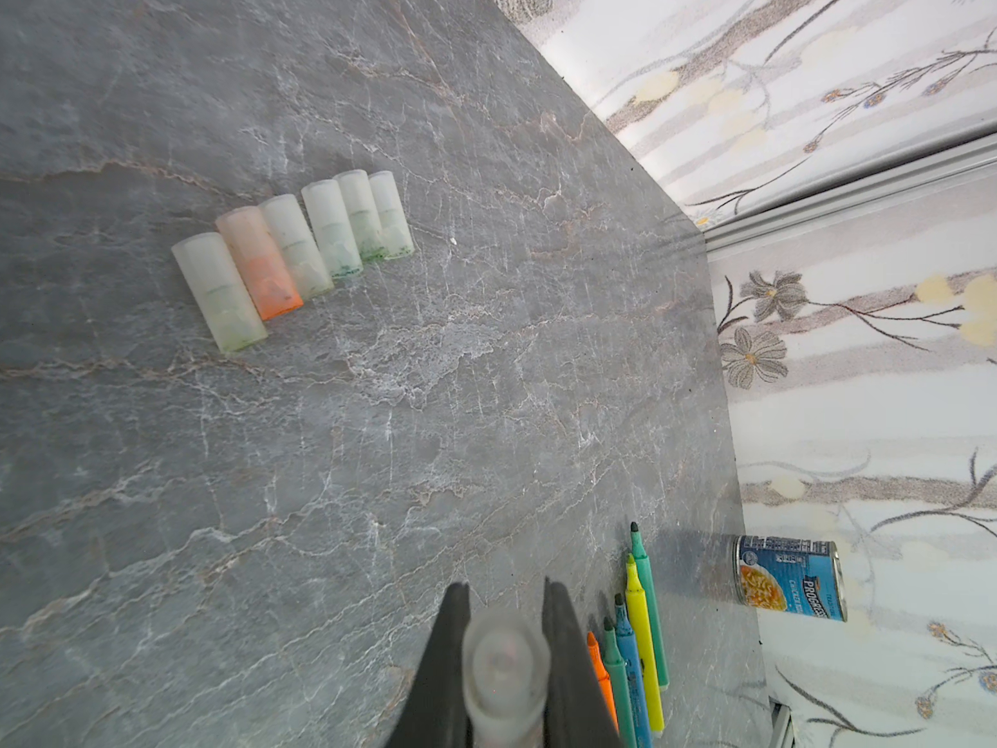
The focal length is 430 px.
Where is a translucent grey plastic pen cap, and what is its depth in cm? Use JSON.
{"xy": [505, 653], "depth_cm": 7.1}
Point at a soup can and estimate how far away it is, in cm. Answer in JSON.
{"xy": [788, 572], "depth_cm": 53.3}
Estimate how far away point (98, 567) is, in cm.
11.9
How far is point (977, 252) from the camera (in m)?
0.588
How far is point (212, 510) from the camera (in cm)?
14.2
